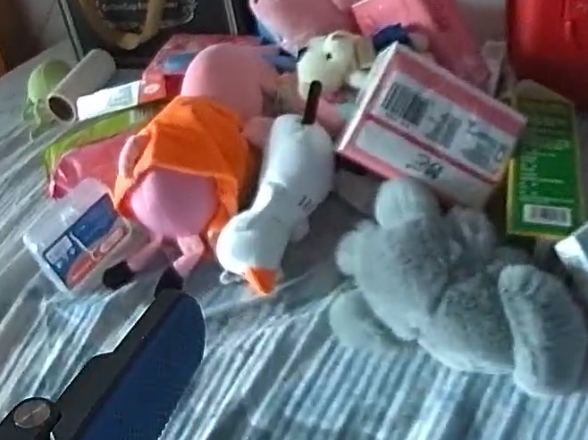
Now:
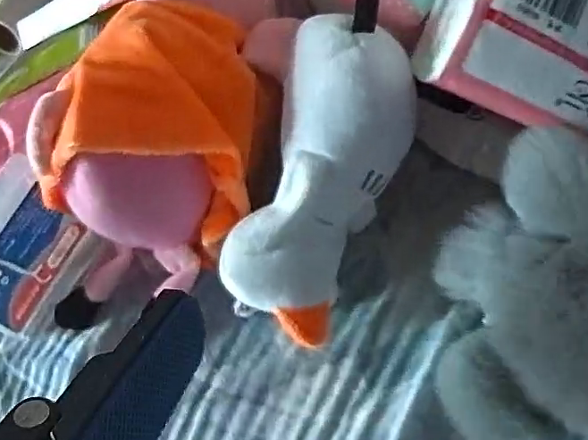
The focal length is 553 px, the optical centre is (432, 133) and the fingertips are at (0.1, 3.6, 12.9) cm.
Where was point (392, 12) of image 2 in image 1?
[327, 117]
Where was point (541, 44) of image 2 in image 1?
[398, 134]
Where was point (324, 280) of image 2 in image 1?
[274, 256]
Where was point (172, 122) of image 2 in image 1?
[203, 159]
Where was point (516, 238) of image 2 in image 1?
[375, 230]
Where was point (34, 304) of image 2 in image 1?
[86, 272]
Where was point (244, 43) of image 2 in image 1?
[243, 127]
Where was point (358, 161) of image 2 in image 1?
[299, 189]
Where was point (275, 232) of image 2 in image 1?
[250, 220]
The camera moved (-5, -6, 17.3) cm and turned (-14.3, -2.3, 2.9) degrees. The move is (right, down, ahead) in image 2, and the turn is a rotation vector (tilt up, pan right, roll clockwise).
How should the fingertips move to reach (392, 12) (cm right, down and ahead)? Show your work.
Same point in image 1: (327, 117)
Lens distortion: small
With the camera's turn undone = (327, 117) rotated by (14.3, 2.3, -2.9) degrees = (342, -19)
Shift in x = 342 − 392 = -50 px
Pixels from centre = 342 − 432 = -90 px
Depth = (focal length × move right − pixels from centre × move ahead) ÷ shift = (553 × (-5) − (-90) × 17.3) ÷ (-50) = (-2765 − (-1557)) ÷ (-50) = -1208 ÷ (-50) = 24.2 cm
Right of the camera ≈ -1.7 cm
Down from the camera ≈ -5.4 cm
Offset = (right, down, depth) − fingertips = (-1.7, -5.4, 24.2) − (0.1, 3.6, 12.9) = (-1.8, -9.0, 11.3) cm
Would closing now pinch that exact spot? no
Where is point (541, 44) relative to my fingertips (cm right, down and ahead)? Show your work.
Same point in image 1: (398, 134)
Lens distortion: small
With the camera's turn undone = (398, 134) rotated by (14.3, 2.3, -2.9) degrees = (416, -6)
Shift in x = 416 − 541 = -125 px
Pixels from centre = 416 − 432 = -16 px
Depth = (focal length × move right − pixels from centre × move ahead) ÷ shift = (553 × (-5) − (-16) × 17.3) ÷ (-125) = (-2765 − (-276.8)) ÷ (-125) = -2488.2 ÷ (-125) = 19.9 cm
Right of the camera ≈ 4.0 cm
Down from the camera ≈ -3.3 cm
Offset = (right, down, depth) − fingertips = (4.0, -3.3, 19.9) − (0.1, 3.6, 12.9) = (3.9, -6.9, 7.0) cm
Would closing now pinch that exact spot? no
